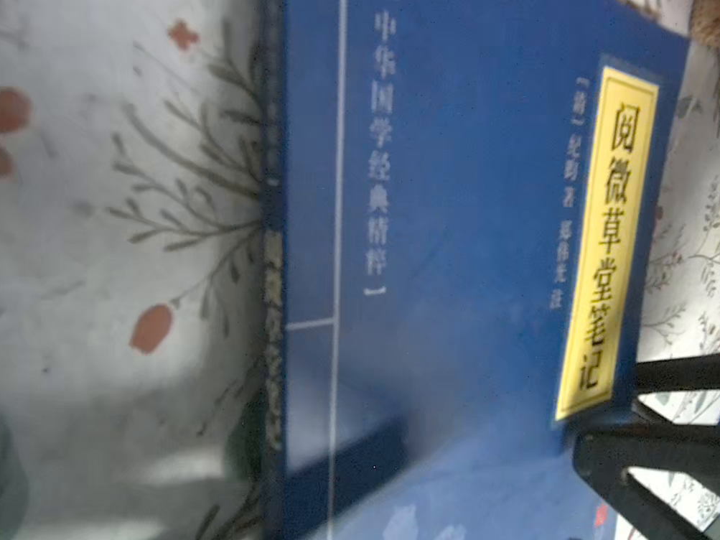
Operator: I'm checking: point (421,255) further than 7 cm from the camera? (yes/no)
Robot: yes
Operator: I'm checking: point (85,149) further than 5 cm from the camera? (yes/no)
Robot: yes
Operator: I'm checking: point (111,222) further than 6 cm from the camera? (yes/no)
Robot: yes
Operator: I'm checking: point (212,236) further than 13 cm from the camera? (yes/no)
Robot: no
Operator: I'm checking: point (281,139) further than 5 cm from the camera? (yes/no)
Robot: yes
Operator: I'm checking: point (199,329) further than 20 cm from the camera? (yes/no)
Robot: no
